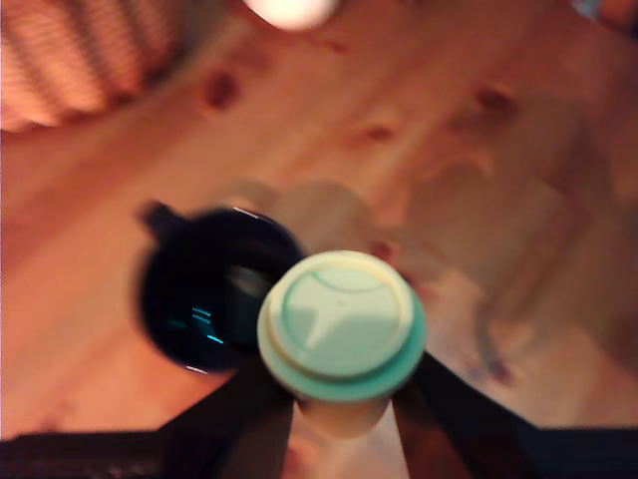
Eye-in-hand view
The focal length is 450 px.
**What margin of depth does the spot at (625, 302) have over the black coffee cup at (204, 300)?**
5cm

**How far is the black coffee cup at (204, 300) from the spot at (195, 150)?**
15cm

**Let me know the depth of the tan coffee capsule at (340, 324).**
9cm

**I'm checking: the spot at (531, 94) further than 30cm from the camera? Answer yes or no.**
Yes

